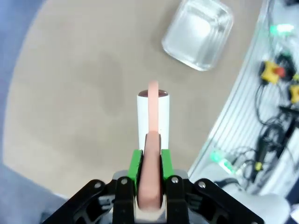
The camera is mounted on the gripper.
lens-to-table at (71, 93) distance - 40.1 centimeters
lens-to-lint roller at (154, 117) distance - 18.2 centimeters
lens-to-pan at (198, 33) distance - 39.9 centimeters
lens-to-spot at (72, 34) distance - 36.5 centimeters
lens-to-spot at (219, 116) distance - 46.1 centimeters
lens-to-spot at (160, 164) distance - 13.4 centimeters
farther item, the spot at (93, 46) vs the spot at (78, 186) - The spot at (78, 186)
